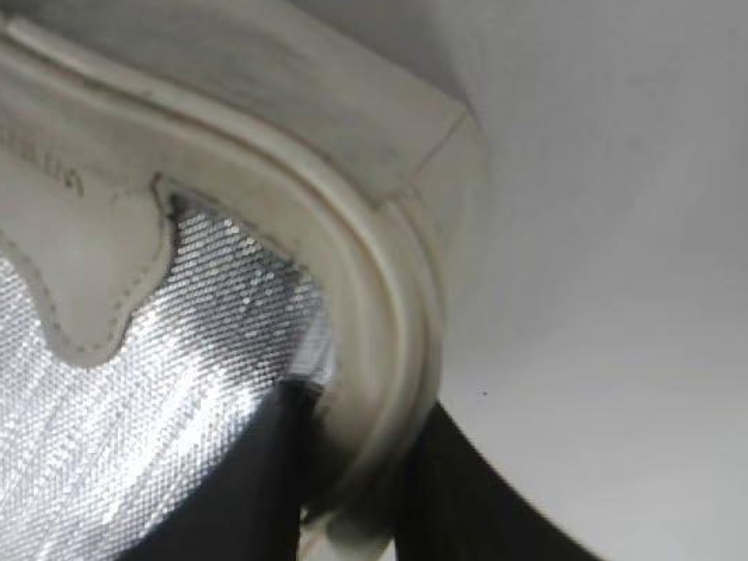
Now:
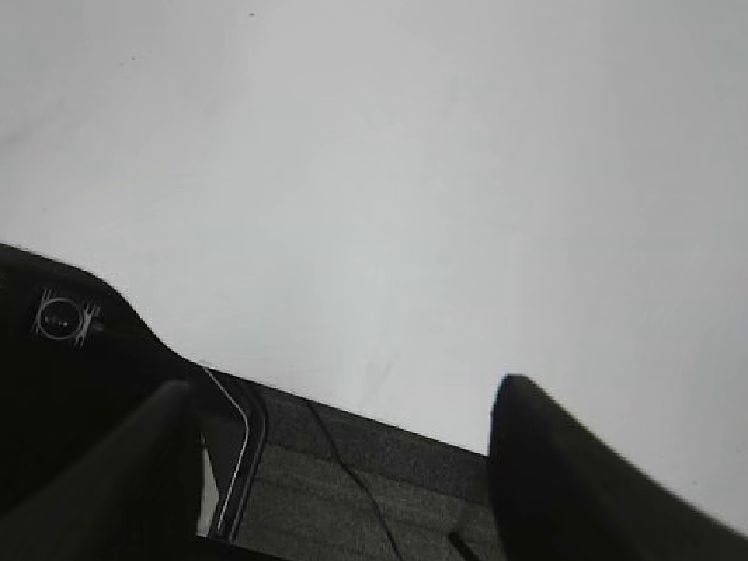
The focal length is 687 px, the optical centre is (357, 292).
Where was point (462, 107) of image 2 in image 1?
out of view
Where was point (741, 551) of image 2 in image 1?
on the gripper
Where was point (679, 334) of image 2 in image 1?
out of view
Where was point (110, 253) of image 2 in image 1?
out of view
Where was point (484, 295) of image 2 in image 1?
out of view
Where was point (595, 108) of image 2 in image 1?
out of view
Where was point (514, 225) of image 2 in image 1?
out of view
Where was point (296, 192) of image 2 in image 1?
out of view
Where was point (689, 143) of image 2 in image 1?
out of view
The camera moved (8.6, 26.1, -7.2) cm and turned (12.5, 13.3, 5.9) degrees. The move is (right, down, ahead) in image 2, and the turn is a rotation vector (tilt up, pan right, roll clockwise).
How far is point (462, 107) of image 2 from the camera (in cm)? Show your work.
In image 1: out of view, so can't triangulate
Depth ≈ 30.1 cm
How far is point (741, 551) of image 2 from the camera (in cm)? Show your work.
In image 1: it moves with the camera, so can't triangulate
Depth ≈ 7.0 cm
